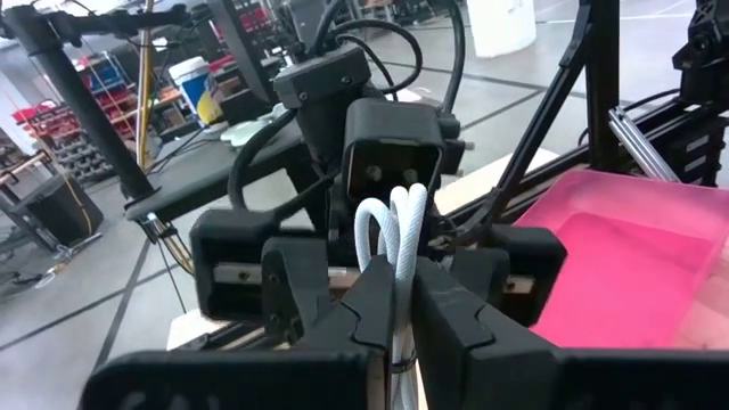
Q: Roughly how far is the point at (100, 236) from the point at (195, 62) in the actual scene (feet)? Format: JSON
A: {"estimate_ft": 11.9}
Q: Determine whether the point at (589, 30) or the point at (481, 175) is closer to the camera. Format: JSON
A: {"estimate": "point at (589, 30)"}
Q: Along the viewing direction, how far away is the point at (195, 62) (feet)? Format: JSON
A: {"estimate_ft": 3.7}
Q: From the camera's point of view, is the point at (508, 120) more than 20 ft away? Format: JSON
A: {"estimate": false}
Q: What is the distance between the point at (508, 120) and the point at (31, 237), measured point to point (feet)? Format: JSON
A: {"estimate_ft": 14.9}
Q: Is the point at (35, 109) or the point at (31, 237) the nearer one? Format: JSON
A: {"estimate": "point at (31, 237)"}
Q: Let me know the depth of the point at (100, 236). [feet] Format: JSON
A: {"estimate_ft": 12.6}
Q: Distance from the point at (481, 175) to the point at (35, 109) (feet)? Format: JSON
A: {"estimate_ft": 18.5}
